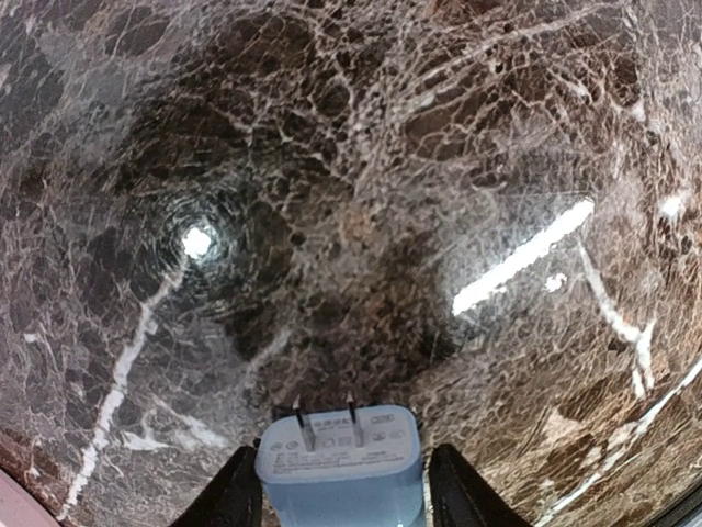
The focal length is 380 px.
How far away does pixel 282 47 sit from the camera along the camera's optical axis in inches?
3.02

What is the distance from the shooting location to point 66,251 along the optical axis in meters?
0.093

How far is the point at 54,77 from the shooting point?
7.8cm

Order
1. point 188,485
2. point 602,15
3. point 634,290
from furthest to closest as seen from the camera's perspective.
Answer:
1. point 188,485
2. point 634,290
3. point 602,15

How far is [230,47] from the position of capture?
77 millimetres

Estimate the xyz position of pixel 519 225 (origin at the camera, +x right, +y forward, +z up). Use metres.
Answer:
(0.044, 0.086, 0.010)

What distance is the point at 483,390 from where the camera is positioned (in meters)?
0.099

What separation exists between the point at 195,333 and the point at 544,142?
10.4 cm

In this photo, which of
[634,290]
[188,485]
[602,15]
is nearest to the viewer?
[602,15]

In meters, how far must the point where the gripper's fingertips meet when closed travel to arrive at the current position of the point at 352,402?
0.018

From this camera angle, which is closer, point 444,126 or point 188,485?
point 444,126

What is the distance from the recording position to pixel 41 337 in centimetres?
10.2

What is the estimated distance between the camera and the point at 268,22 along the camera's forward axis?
7.5 cm

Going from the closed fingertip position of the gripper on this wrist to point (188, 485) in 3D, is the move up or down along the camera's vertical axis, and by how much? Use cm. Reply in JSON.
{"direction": "down", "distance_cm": 2.9}

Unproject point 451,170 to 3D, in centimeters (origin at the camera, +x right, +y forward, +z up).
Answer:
(2.5, 8.3, 2.2)

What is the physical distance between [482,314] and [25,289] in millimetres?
145

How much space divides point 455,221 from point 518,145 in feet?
0.080

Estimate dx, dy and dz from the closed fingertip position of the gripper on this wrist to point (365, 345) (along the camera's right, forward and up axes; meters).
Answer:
(0.004, 0.004, 0.033)

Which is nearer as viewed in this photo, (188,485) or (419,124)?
(419,124)

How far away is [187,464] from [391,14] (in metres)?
0.150

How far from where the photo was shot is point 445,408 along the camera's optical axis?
101mm

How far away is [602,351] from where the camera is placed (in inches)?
3.74

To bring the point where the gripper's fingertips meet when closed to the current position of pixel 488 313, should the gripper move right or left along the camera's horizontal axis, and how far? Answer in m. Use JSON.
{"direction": "right", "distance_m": 0.036}

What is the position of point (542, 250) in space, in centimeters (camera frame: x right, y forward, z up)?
(5.2, 8.7, 0.4)

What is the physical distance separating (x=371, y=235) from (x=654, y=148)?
0.283 feet

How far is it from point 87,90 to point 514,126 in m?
0.112
